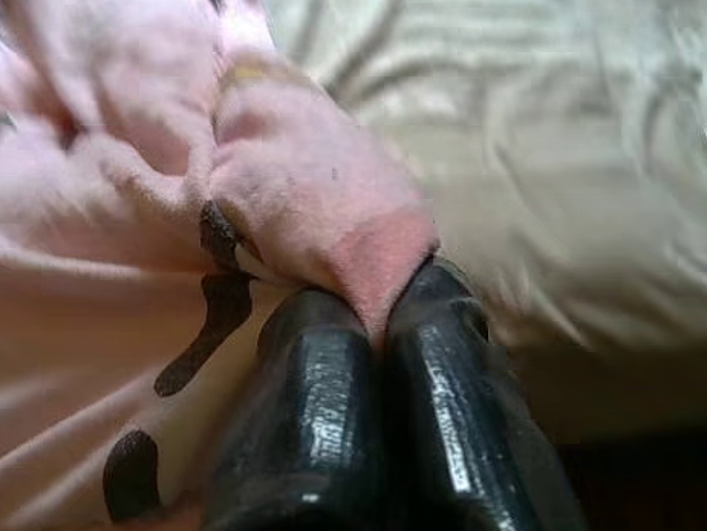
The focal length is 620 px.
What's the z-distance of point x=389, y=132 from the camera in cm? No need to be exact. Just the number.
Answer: 54
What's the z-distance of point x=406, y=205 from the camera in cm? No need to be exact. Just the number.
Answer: 9
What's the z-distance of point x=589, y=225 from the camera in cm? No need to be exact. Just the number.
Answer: 54
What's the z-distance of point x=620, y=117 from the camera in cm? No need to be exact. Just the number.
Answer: 63
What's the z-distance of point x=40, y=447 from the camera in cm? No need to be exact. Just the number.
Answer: 12
